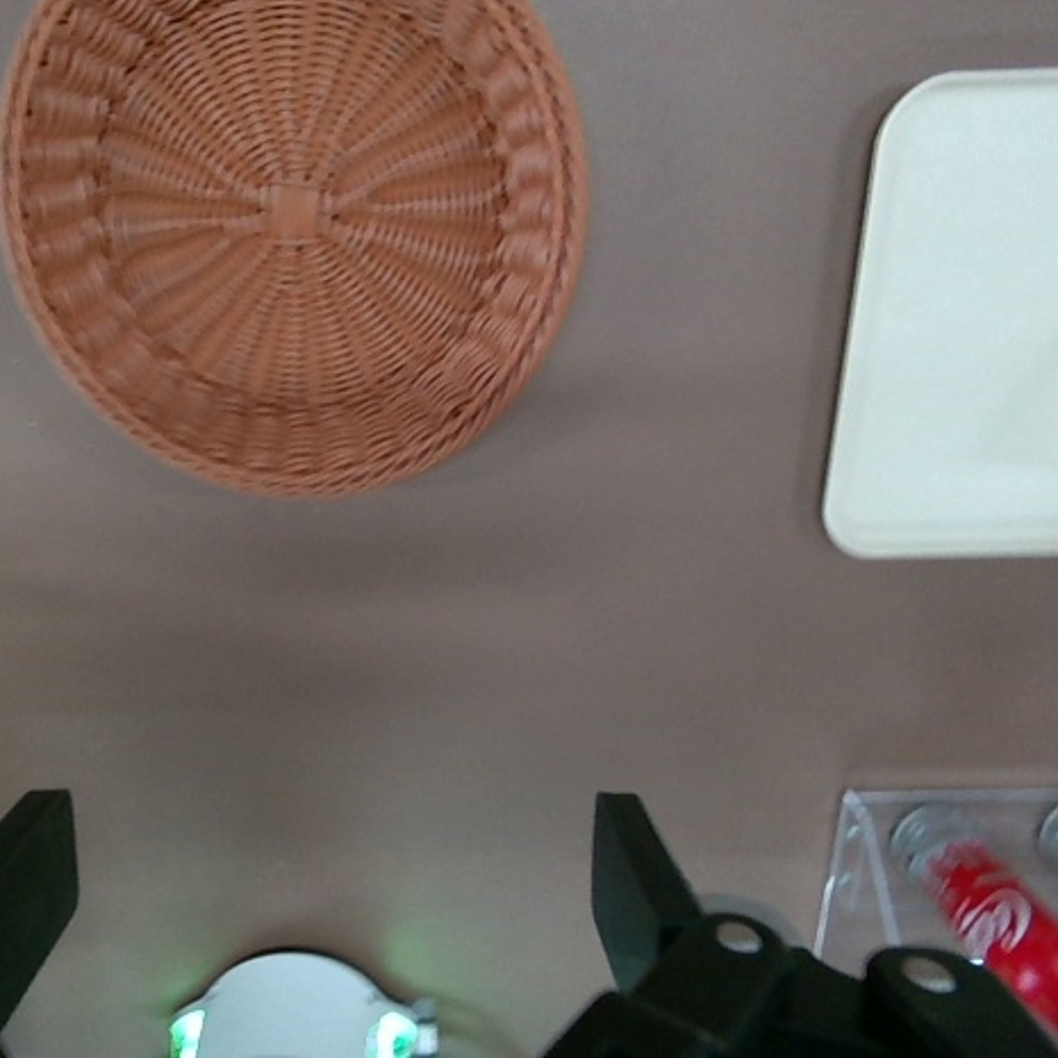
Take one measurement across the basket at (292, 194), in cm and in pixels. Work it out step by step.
True span ≈ 29.0 cm
Edge pixels: (3, 230), (583, 230)
Span in pixels = 583 − 3 = 580 px
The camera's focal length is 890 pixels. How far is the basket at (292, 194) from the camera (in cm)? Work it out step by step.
Distance = focal length × true span / span in pixels = 890 × 29.0 / 580 = 44.5 cm
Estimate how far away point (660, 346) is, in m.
0.51
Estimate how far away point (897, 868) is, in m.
0.61
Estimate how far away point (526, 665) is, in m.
0.58
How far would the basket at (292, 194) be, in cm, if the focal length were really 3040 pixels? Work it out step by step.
Distance = focal length × true span / span in pixels = 3040 × 29.0 / 580 = 152.0 cm
